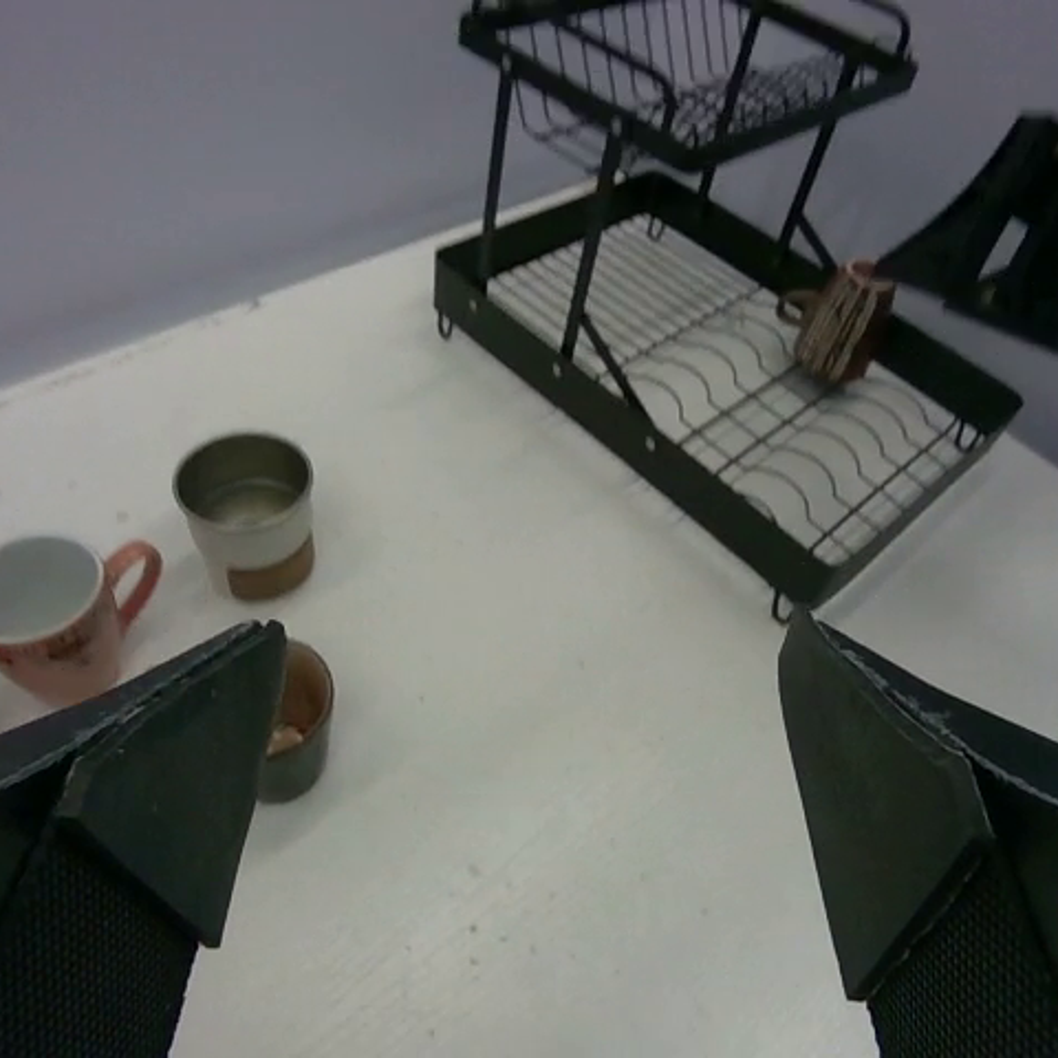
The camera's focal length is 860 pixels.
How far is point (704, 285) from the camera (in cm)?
81.2
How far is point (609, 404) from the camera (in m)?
0.604
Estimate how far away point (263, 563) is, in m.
0.499
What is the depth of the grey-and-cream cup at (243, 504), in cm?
52.0
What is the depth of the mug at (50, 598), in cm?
42.7
